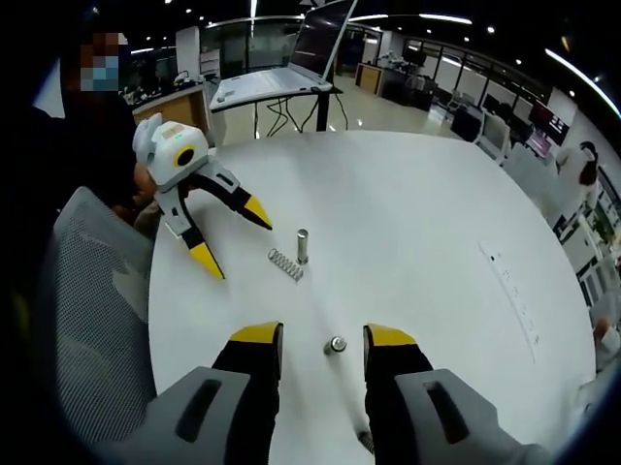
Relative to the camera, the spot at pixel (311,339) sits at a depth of 20.8 centimetres.
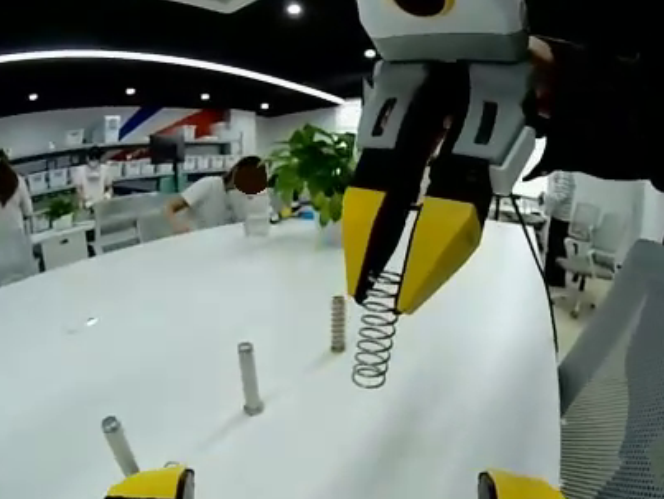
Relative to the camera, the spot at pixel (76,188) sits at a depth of 321.0 centimetres.
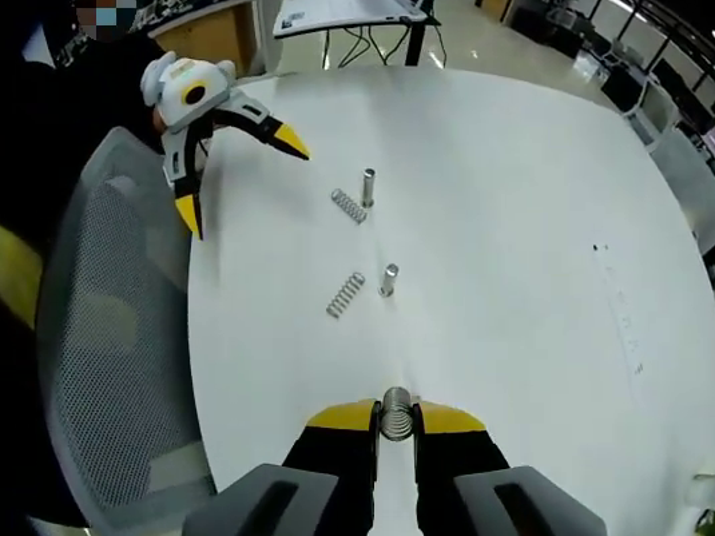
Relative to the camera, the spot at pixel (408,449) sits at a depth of 23.5 centimetres.
